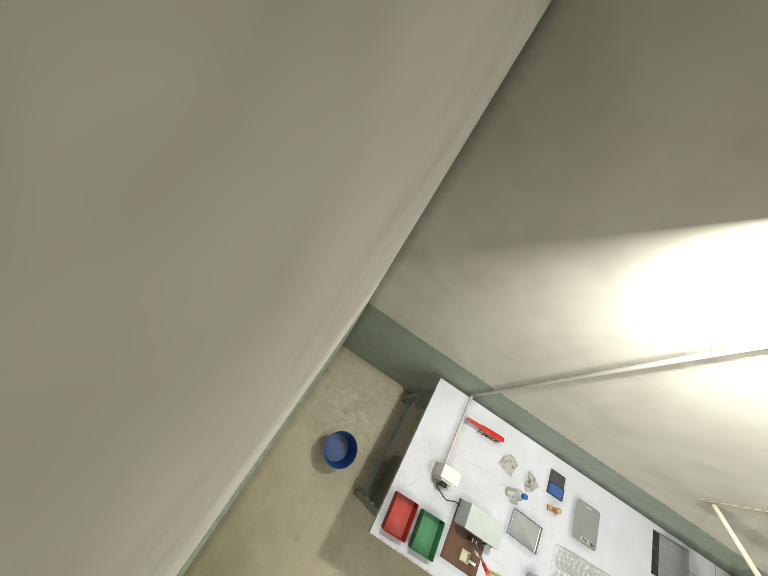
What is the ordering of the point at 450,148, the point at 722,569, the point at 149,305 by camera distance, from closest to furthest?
1. the point at 149,305
2. the point at 450,148
3. the point at 722,569

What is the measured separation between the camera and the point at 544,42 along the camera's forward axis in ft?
1.83

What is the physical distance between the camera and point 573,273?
0.90 m

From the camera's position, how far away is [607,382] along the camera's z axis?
3.908 feet

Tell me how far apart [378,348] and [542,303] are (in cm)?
140.2

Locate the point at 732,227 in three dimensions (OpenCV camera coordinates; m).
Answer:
(0.727, -0.126, 0.619)

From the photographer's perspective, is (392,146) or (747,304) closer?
(392,146)

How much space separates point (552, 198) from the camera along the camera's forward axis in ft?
2.50

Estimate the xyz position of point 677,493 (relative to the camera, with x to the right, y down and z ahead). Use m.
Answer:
(1.555, 1.089, 1.572)

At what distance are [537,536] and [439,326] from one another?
4.611ft

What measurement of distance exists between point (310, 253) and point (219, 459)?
28.5cm

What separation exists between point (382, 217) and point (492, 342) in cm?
125.7

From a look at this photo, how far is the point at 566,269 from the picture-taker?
2.947 ft

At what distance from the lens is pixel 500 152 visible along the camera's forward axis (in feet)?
2.44

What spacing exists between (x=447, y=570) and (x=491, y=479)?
513mm

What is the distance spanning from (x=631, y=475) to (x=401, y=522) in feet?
4.37

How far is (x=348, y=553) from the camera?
2084 millimetres

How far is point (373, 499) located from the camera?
2237 millimetres

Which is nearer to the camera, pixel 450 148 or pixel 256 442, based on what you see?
pixel 450 148

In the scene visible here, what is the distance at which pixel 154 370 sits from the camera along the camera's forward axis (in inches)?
3.51

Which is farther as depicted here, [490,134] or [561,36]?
[490,134]

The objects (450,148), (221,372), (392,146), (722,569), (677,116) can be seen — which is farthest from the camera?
(722,569)

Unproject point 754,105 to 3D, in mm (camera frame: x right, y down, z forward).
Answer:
(607, -299, 486)
